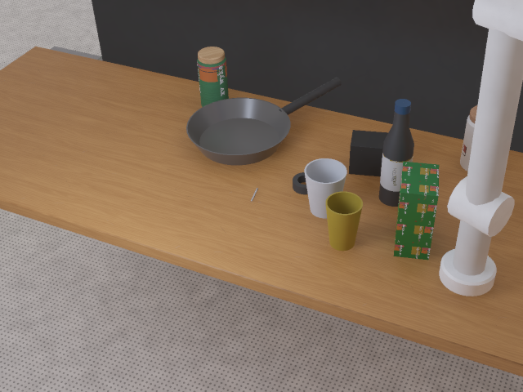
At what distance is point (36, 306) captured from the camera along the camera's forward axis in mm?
2604

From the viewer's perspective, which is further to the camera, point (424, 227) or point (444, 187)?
point (444, 187)

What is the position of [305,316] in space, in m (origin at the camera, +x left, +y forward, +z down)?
(-0.150, 2.530, 0.413)

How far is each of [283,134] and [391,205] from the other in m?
0.32

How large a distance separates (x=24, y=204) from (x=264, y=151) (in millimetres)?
524

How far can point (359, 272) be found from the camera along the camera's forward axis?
1.38 metres

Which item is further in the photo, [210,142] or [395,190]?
[210,142]

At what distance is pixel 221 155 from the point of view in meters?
1.61

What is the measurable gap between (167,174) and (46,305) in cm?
120.1

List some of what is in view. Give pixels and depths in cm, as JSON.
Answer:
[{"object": "pan", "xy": [245, 126], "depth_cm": 176.3}, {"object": "bottle", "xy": [395, 153], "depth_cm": 144.1}]

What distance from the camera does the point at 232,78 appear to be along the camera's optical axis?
2274 mm

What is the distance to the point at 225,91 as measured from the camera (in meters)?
1.80

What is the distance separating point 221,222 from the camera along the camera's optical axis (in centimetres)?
150.0

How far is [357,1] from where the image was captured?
6.366 ft

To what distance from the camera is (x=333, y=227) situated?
1.39 m

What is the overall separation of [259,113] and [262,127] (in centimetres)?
4.4

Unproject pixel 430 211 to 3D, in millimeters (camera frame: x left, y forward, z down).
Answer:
(-302, 1322, 27)

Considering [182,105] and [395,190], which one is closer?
[395,190]
